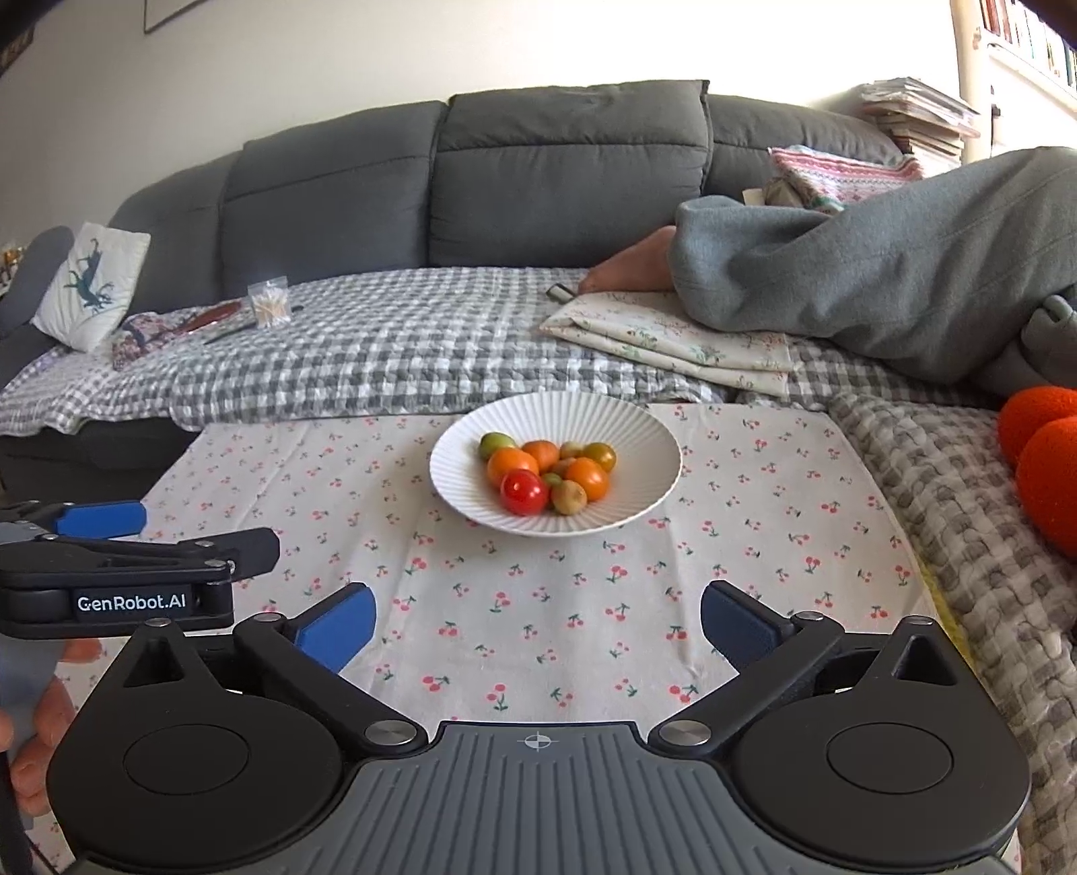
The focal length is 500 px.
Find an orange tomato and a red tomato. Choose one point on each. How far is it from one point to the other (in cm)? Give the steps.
Orange tomato: at (585, 472), depth ≈ 41.6 cm
Red tomato: at (525, 497), depth ≈ 38.7 cm
Difference across the image ≈ 5.2 cm
Depth difference = 41.6 - 38.7 = 2.9 cm
Straight-line distance = √(difference across the image² + depth difference²) = √(5.2² + 2.9²) = 6.0 cm
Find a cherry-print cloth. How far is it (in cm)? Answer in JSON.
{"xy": [491, 627], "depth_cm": 33.7}
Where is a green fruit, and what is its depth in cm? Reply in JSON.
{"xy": [491, 441], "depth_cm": 45.6}
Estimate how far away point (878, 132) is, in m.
0.816
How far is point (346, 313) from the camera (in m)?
0.752
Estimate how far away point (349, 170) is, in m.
0.972
